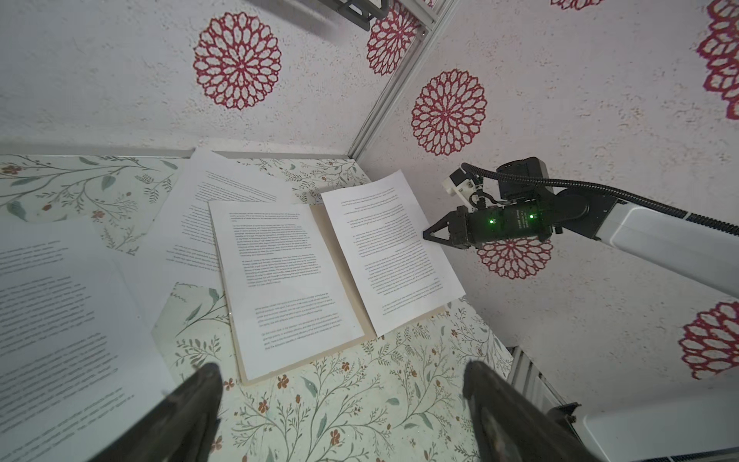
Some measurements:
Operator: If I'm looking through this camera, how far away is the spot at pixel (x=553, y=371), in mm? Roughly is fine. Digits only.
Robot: 662
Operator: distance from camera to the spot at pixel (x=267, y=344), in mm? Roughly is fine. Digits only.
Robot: 369
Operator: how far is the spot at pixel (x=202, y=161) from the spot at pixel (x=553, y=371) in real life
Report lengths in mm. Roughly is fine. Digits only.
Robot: 958
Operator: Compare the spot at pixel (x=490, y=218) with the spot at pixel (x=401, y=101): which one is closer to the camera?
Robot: spot at pixel (x=490, y=218)
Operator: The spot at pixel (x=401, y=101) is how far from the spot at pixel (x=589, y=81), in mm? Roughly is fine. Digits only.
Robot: 441
